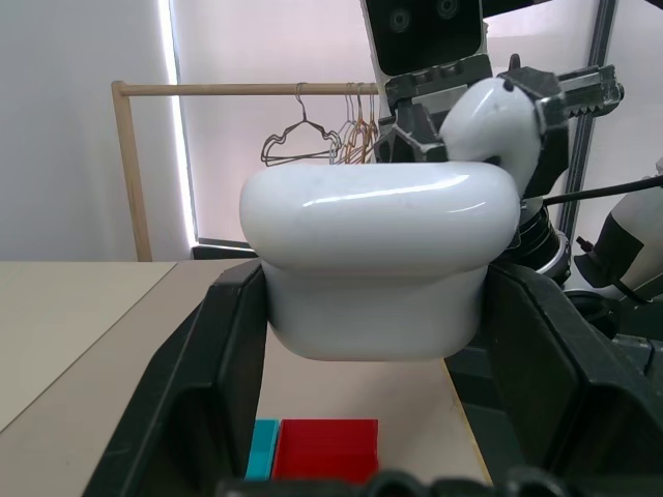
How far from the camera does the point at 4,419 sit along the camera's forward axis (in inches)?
13.44

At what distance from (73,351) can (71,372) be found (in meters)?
0.042

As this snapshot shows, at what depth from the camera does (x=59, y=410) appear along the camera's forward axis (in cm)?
35.3

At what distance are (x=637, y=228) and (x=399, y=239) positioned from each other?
0.310 meters

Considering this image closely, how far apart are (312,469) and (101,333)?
12.96 inches

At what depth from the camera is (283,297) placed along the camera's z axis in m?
0.090

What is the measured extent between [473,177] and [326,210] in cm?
2.8

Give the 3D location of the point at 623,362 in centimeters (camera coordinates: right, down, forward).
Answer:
(4.5, 1.7, 6.1)

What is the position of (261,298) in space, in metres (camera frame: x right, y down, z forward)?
(-0.016, 0.011, 0.092)

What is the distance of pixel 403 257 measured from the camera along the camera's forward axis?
77 millimetres

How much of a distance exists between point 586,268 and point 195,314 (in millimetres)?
350

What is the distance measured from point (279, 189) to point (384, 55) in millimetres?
104

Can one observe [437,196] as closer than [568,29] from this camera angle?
Yes

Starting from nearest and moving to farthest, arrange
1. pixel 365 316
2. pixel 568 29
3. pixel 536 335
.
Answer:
pixel 536 335 → pixel 365 316 → pixel 568 29

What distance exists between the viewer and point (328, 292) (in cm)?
8.8

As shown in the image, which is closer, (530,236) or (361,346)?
(361,346)

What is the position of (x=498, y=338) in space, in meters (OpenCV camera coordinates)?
(0.035, 0.018, 0.084)

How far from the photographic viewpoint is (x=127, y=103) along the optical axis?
941 millimetres

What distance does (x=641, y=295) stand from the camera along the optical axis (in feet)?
1.009

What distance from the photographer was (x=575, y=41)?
1.008 m

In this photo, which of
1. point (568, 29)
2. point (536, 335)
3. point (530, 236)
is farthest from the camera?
point (568, 29)

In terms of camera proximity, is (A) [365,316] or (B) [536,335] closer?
(B) [536,335]

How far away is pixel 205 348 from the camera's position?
0.066 meters
